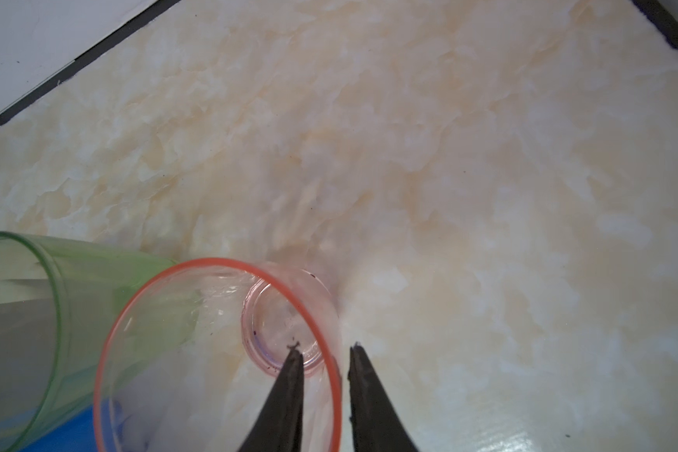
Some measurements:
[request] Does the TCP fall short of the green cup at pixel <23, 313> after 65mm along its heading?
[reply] No
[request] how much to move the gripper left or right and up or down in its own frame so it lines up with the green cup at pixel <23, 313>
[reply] Left: 16.3cm; down: 2.3cm
